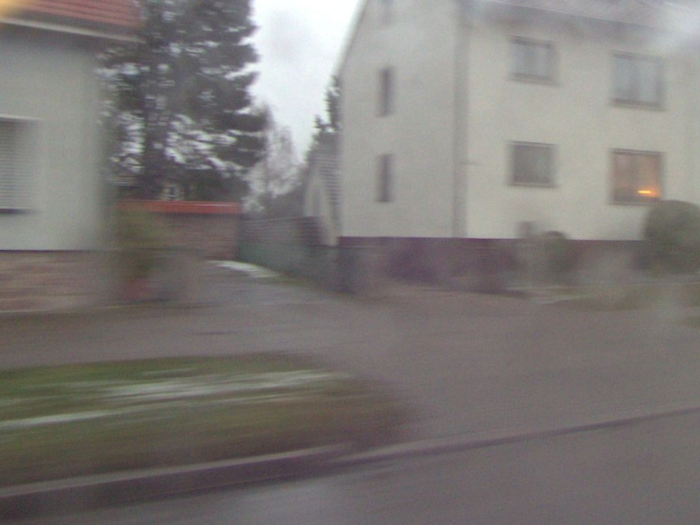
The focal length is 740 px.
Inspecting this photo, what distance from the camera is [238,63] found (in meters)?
38.8

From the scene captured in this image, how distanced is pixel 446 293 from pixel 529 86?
286 inches

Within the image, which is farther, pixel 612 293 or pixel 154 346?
pixel 612 293

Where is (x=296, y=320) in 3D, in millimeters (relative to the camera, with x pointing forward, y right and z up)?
(11920, -822, -871)

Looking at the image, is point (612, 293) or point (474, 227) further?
point (474, 227)

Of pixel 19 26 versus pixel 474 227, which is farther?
pixel 474 227

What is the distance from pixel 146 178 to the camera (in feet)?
135

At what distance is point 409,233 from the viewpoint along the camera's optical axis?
71.5 ft

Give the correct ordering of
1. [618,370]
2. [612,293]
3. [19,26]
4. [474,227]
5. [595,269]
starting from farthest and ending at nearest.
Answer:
[474,227]
[595,269]
[612,293]
[19,26]
[618,370]

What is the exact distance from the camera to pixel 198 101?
37.1 meters

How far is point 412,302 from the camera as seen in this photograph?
1401 centimetres

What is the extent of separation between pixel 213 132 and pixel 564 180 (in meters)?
25.1

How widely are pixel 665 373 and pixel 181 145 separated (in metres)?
34.8

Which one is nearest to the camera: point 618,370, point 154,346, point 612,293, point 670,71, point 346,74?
point 618,370

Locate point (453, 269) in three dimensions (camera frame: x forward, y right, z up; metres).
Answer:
(19.08, 2.72, -0.17)

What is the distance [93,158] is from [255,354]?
5.95 metres

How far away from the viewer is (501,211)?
19649 millimetres

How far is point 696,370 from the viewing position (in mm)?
7894

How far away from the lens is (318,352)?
29.0 feet

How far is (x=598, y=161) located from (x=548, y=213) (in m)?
2.21

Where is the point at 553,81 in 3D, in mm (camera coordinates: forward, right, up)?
(19998, 5700, 4888)

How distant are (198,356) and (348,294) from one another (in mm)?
7390

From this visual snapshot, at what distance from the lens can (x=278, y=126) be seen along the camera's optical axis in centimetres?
6914
